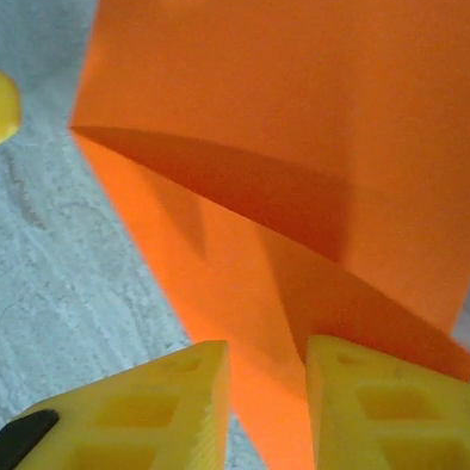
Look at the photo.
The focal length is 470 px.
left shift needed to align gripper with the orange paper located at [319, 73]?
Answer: No.
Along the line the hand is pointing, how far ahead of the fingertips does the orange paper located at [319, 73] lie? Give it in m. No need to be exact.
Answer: 0.04 m from the fingertips.
